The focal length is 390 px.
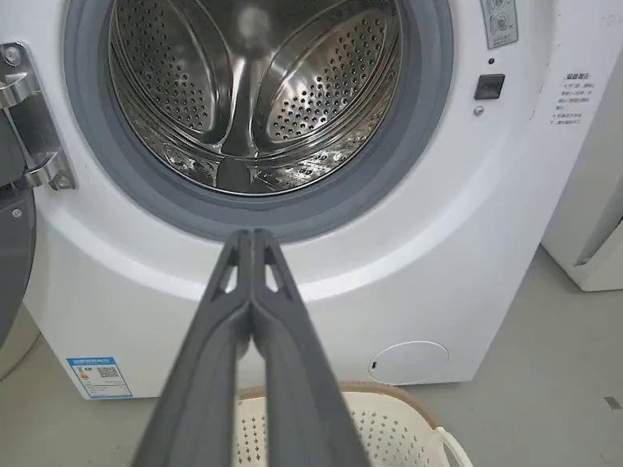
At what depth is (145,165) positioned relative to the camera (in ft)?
1.33

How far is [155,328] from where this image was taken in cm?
48.6

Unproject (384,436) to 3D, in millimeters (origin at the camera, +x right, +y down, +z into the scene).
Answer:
(93, 266, 531)

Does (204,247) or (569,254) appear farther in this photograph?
(569,254)

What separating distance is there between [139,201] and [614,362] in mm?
803

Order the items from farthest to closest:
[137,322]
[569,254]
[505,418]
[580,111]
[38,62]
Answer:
[569,254] → [505,418] → [137,322] → [580,111] → [38,62]

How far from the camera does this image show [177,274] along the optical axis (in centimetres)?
45.9

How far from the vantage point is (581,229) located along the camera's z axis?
2.624 feet

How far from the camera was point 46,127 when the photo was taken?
32.6cm

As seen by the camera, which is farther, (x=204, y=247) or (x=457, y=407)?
(x=457, y=407)

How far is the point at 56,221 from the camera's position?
1.235 feet

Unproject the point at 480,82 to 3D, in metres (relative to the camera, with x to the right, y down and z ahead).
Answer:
(0.150, -0.135, 0.362)

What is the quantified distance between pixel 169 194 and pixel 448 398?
534 millimetres

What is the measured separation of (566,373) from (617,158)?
0.37 m

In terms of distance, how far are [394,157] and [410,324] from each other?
0.24 metres

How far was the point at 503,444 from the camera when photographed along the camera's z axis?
60.0cm

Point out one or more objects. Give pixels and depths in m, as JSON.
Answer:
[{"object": "washing machine", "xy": [136, 293], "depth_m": 0.444}]

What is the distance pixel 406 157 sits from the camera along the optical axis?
39.8cm
